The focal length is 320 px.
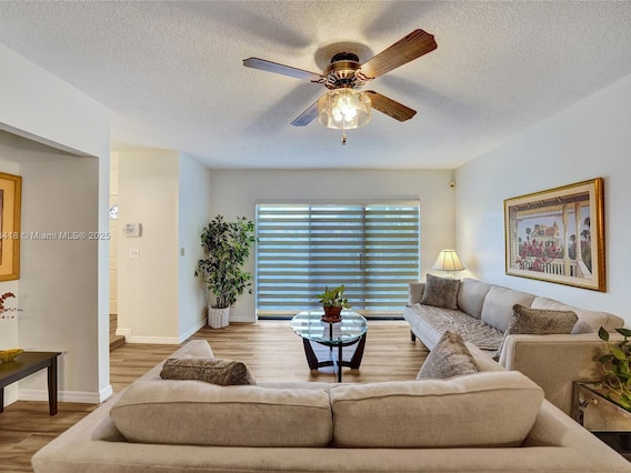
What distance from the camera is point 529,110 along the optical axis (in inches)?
106

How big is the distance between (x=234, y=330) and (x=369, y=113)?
3.78 m

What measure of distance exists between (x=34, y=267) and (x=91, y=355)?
2.82 feet

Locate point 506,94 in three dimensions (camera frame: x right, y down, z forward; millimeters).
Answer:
(1470, -1093, 2419)

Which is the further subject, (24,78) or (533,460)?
(24,78)

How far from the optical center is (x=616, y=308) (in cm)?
223

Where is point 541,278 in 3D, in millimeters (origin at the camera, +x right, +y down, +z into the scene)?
(2148, 394, 2971)

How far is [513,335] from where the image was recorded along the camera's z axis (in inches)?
78.2

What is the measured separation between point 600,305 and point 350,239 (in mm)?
3264

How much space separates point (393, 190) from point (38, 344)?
15.0ft

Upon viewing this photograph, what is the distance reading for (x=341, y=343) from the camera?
8.79 feet

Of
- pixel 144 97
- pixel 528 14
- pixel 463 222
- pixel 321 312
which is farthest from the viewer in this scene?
pixel 463 222

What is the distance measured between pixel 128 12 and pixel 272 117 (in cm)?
142

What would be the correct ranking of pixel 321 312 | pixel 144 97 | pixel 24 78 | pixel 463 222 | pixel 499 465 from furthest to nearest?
pixel 463 222
pixel 321 312
pixel 144 97
pixel 24 78
pixel 499 465

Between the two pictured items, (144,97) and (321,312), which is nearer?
(144,97)

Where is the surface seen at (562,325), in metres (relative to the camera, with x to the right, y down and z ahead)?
(1.64, 0.59, 2.07)

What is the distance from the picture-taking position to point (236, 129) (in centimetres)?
323

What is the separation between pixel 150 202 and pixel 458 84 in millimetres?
3707

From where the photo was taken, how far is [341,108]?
1.89 metres

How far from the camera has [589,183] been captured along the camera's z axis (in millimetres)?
2414

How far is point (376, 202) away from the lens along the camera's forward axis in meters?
5.09

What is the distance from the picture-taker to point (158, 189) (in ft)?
13.5

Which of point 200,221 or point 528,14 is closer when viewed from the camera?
point 528,14
